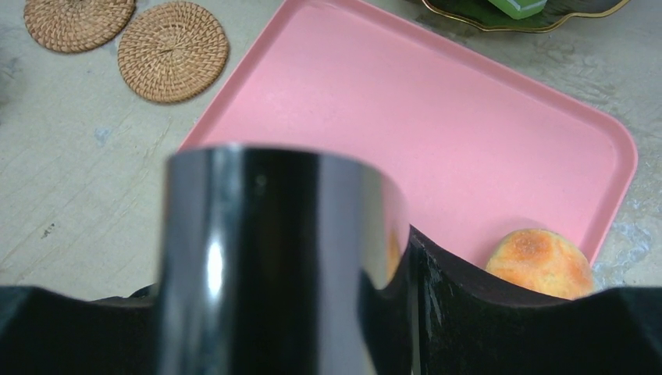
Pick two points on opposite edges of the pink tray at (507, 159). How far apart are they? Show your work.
Actual span: about 30.8 cm
Opposite edges: (241, 62), (615, 212)
Span in the image = sqrt((615 - 241)^2 + (212 - 62)^2) = 403 px
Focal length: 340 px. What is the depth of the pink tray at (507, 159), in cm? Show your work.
Depth = focal length * actual span / span in the image = 340 * 30.8 / 403 = 26.0 cm
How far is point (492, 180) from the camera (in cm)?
25.6
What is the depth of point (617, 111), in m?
0.264
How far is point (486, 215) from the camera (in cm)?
25.1
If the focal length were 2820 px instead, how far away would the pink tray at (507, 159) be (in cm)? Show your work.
Depth = focal length * actual span / span in the image = 2820 * 30.8 / 403 = 215.5 cm
